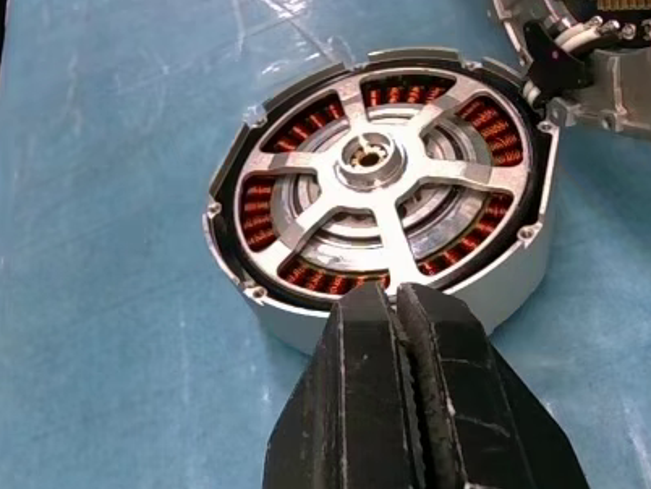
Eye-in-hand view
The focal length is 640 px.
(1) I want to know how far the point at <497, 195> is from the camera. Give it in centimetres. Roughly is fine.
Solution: 14 cm
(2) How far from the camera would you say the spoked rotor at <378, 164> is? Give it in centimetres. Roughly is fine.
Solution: 15 cm
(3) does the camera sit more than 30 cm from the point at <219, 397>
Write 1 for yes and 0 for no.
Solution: 0
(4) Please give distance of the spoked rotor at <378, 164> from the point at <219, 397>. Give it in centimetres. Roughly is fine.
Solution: 8 cm
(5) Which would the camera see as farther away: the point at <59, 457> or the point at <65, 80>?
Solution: The point at <65, 80>
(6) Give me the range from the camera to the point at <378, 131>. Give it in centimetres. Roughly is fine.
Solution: 17 cm
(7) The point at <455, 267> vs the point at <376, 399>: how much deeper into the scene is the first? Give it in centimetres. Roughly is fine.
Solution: 6 cm
